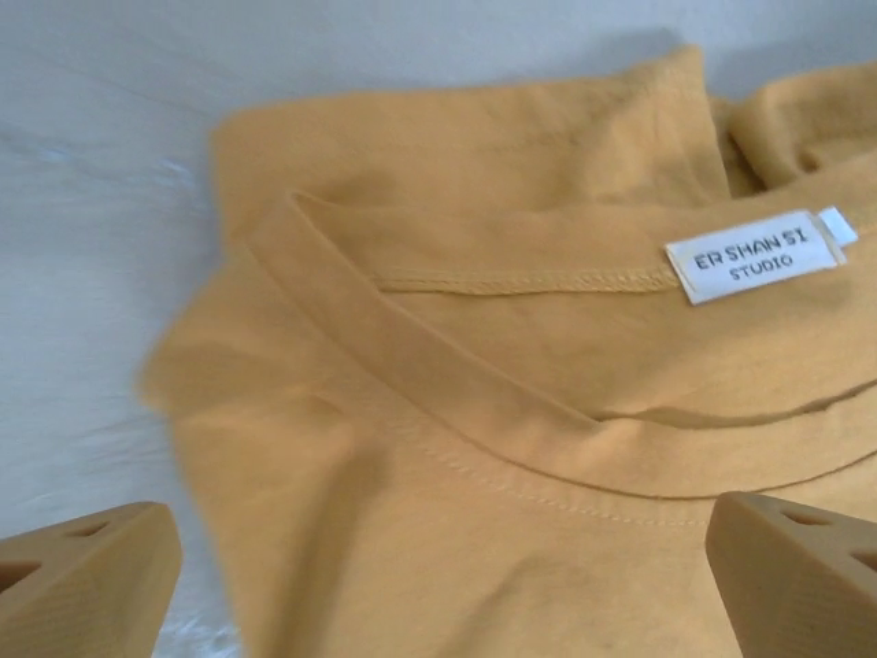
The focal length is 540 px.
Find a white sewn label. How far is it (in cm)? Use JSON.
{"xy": [754, 254], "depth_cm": 13.2}
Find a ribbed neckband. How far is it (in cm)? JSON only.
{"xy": [480, 398], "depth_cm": 11.8}
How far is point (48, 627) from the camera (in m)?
0.065
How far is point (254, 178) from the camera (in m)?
0.146
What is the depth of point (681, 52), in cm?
16.7
